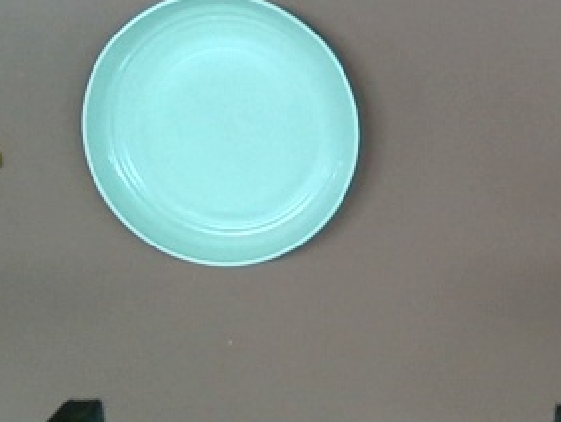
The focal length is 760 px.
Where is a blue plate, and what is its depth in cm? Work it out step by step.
Location: (221, 121)
Edges: (83, 129), (359, 129)
Size in pixels = 359 - 83 = 276 px
Actual size ~ 19.9 cm
Distance = focal length * actual size / size in pixels = 760 * 19.9 / 276 = 54.8 cm
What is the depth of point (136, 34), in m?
0.54
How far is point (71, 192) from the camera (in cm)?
58.2
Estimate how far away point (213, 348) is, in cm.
60.3
